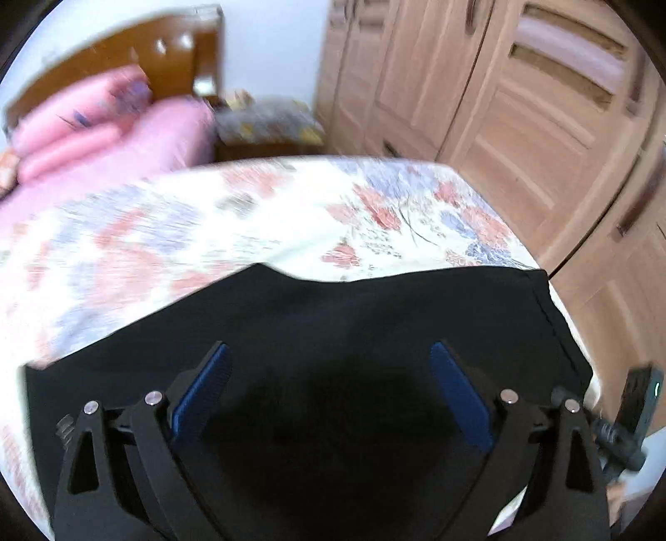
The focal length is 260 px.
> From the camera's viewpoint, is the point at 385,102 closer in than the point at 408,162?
no
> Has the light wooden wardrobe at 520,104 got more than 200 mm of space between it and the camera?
yes
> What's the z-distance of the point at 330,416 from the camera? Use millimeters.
162 mm
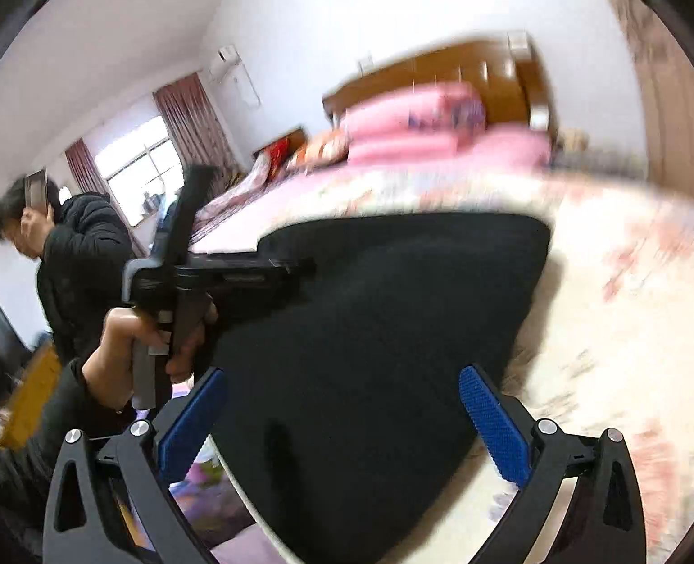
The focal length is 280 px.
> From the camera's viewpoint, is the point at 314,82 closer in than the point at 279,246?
no
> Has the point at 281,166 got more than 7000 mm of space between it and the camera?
no
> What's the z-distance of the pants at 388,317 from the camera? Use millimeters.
165 mm
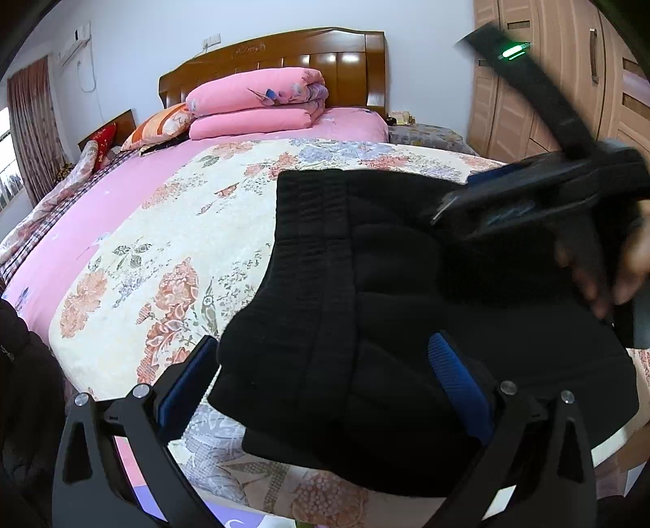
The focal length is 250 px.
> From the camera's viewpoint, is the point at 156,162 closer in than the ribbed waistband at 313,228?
no
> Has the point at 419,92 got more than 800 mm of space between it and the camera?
yes
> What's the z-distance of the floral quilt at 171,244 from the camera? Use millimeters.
274 mm
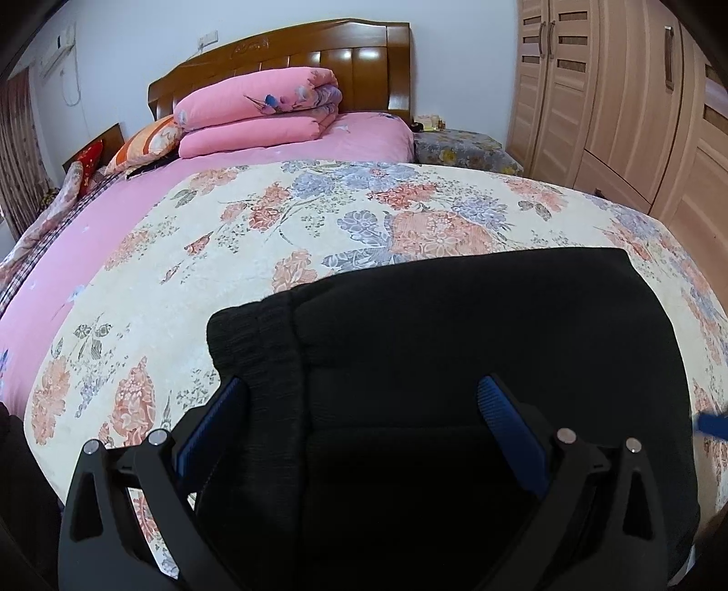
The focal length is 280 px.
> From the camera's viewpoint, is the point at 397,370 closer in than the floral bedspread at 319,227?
yes
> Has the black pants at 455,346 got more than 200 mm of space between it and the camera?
no
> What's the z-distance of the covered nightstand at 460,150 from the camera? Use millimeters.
1131 mm
